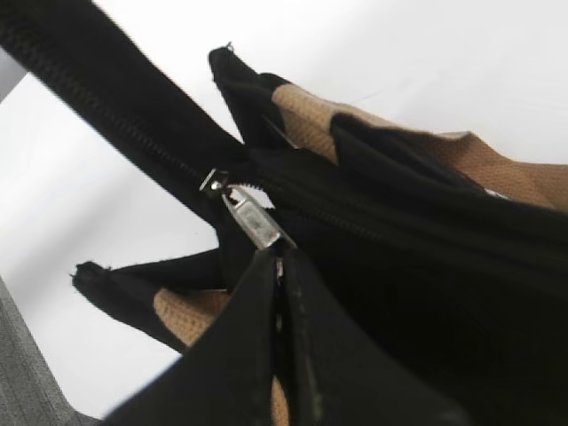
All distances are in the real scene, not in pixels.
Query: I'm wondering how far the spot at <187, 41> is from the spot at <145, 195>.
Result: About 183 mm, straight-line.
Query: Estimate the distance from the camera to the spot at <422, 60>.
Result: 359 mm, roughly.
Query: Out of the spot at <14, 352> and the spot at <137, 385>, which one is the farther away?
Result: That would be the spot at <14, 352>.
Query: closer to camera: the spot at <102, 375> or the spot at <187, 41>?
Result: The spot at <102, 375> is closest.
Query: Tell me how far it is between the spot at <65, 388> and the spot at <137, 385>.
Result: They're about 86 mm apart.
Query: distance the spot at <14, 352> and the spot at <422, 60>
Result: approx 1466 mm
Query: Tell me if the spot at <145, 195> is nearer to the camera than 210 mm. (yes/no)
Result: No
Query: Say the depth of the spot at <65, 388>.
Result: Looks like 409 mm.
